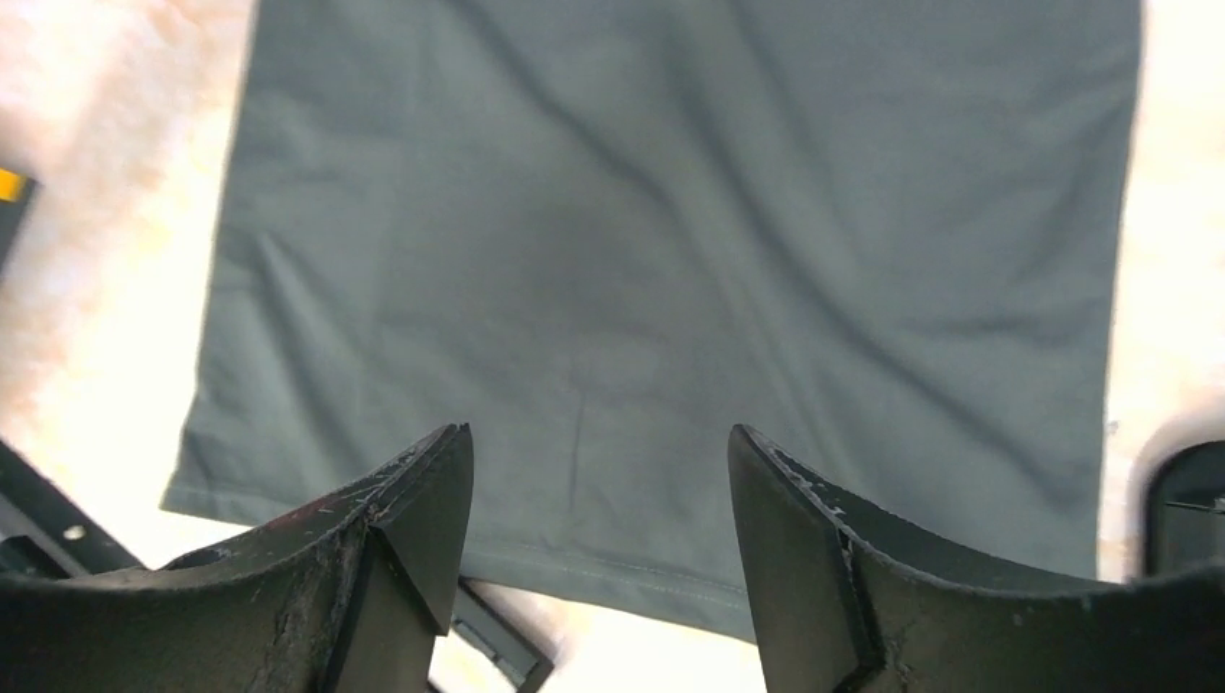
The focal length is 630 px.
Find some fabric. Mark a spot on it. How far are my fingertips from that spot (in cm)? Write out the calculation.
Where the fingertips would meet: at (596, 437), depth ≈ 14.9 cm
Fabric: at (619, 227), depth ≈ 28.6 cm
Forward = object depth − fingertip depth = 28.6 − 14.9 = 13.7 cm
Right of the fingertips ≈ 0.7 cm
Down from the fingertips ≈ -7.7 cm
Distance = √(forward² + right² + down²) = √(13.7² + 0.7² + (-7.7)²) = 15.7 cm
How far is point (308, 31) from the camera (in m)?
0.328
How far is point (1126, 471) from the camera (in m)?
0.239
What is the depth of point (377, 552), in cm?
8.8
